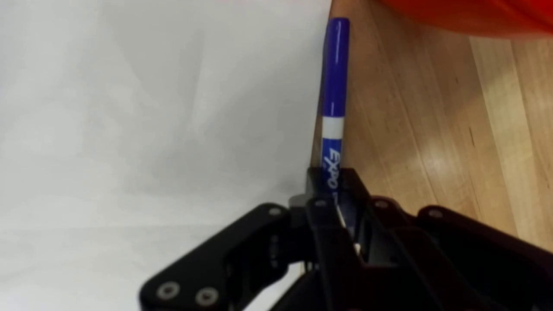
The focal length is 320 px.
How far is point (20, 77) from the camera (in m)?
0.134
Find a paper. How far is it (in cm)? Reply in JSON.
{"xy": [160, 89], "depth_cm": 14.8}
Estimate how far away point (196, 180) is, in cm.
16.1
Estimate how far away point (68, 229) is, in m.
0.152
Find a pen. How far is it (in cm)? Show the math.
Position in the image: (337, 42)
Endpoints: (322, 110), (344, 111)
Apparent span = √((344 − 322)² + (111 − 110)²) = 22 px
True span ≈ 1.1 cm
Distance = focal length × true span / apparent span = 320 × 1.1 / 22 = 16.0 cm
